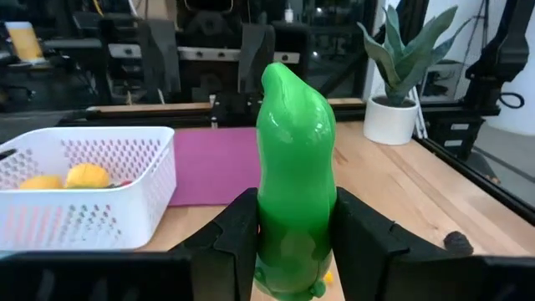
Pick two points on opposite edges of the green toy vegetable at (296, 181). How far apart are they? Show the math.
Physical size ~ 2.4 cm
Endpoints: (261, 181), (334, 182)
Size in the image = sqrt((334 - 261)**2 + (182 - 181)**2) = 73 px
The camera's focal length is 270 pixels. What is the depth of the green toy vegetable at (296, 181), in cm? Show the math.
Depth = focal length * physical size / size in the image = 270 * 2.4 / 73 = 8.9 cm
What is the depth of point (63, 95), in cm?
300.0
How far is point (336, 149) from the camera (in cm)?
49.8
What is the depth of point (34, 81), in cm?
295.2
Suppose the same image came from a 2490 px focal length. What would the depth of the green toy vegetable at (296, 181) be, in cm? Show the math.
Depth = focal length * physical size / size in the image = 2490 * 2.4 / 73 = 81.9 cm
